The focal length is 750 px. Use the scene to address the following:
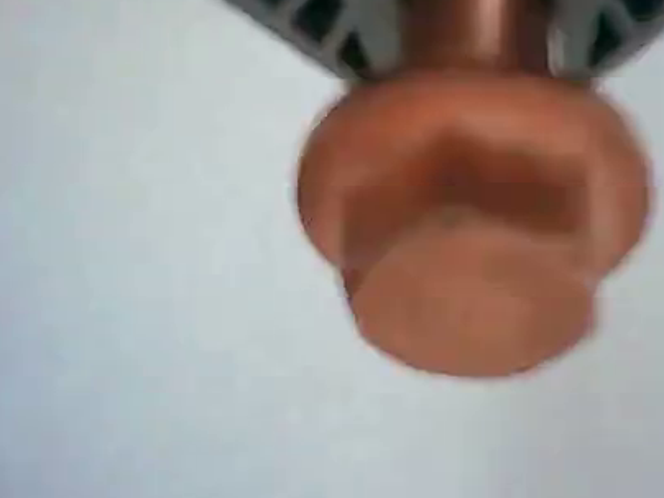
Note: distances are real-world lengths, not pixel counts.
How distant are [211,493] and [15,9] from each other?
0.401 ft

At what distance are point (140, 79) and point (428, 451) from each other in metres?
0.107

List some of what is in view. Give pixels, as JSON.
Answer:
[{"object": "bolt", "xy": [474, 221]}]

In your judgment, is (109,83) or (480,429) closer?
(109,83)

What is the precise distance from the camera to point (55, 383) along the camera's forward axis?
160 mm

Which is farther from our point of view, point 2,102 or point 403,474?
point 403,474

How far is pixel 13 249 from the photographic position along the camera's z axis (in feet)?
0.456

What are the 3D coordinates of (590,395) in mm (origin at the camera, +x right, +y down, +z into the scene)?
(55, 31, 165)

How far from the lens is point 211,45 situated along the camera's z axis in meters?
0.116

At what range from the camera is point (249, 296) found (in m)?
0.147

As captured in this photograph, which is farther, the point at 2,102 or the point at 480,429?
the point at 480,429

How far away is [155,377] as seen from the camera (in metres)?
0.160

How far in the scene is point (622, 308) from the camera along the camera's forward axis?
5.94 inches

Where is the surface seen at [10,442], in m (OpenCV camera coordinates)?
(-0.075, 0.045, 0.171)

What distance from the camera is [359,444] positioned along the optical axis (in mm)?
174

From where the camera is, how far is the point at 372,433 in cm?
17.2

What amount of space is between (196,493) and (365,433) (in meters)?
0.046

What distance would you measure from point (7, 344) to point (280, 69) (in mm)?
84
